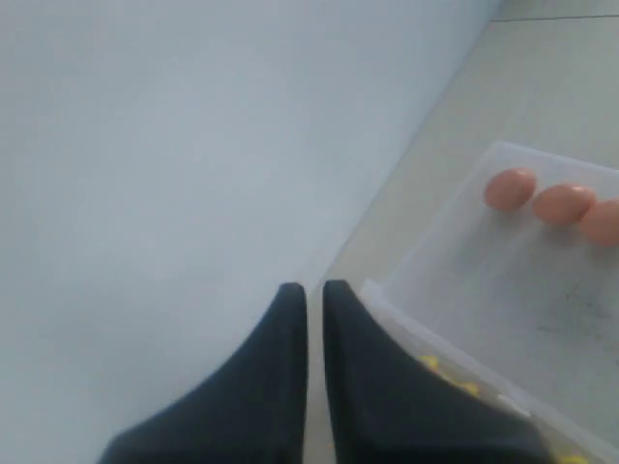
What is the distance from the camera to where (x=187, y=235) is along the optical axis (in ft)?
1.519

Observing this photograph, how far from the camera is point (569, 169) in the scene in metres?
0.511

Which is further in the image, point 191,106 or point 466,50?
point 466,50

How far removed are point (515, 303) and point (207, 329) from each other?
31.3 centimetres

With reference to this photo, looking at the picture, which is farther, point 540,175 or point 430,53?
point 430,53

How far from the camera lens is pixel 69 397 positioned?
44.5cm

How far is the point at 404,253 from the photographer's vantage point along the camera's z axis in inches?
21.69

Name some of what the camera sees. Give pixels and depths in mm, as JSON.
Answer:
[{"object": "box", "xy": [464, 280], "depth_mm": 491}]

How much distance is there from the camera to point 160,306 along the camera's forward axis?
0.470 m

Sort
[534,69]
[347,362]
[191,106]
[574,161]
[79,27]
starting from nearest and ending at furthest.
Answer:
[347,362]
[79,27]
[191,106]
[574,161]
[534,69]

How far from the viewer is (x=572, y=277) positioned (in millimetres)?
443

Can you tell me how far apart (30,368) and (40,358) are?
1.1 cm

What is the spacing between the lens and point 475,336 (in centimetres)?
45.2

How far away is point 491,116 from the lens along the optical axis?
2.034 ft

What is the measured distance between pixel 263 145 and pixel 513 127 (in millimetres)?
317

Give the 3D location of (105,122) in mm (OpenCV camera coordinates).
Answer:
(-165, -72, 391)

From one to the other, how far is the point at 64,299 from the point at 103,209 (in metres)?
0.086

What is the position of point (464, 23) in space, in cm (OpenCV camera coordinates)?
(21.9, -26.1, 67.0)
